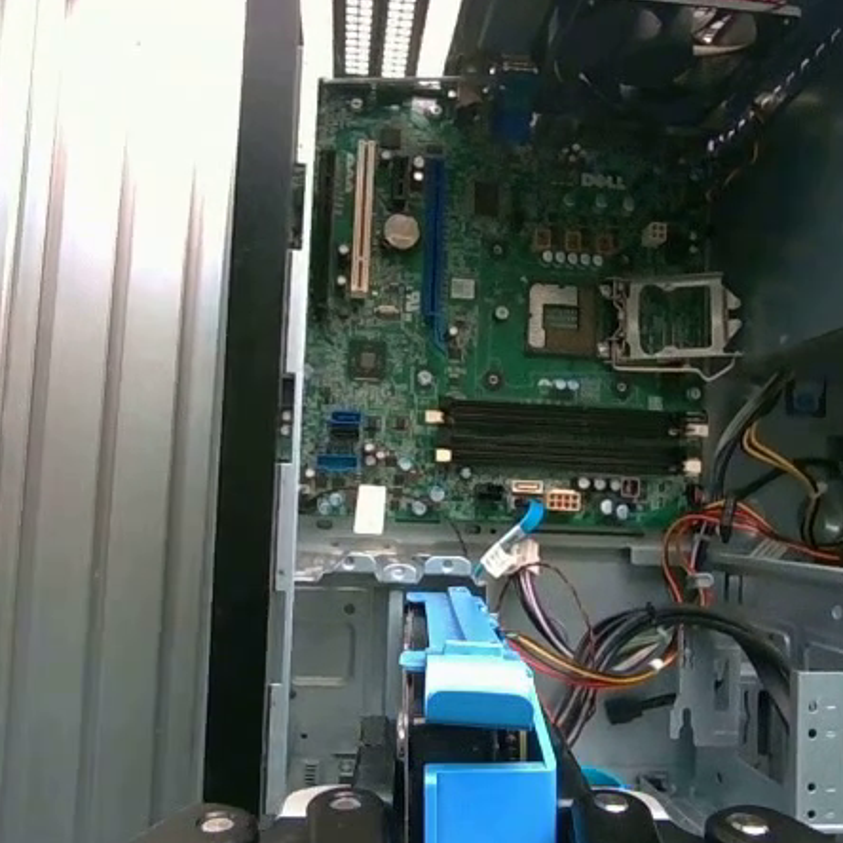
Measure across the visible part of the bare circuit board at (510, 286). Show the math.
Actual span ≈ 22.1 cm
Opposite edges: (499, 520), (518, 139)
Apparent span = √((518 − 499)² + (520 − 139)²) = 381 px
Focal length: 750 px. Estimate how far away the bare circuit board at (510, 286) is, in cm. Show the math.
Distance = focal length × actual span / apparent span = 750 × 22.1 / 381 = 43.5 cm
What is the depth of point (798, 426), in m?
0.454
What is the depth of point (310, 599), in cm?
42.5
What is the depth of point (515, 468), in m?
0.422
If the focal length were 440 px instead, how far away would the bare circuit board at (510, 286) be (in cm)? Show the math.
Distance = focal length × actual span / apparent span = 440 × 22.1 / 381 = 25.5 cm
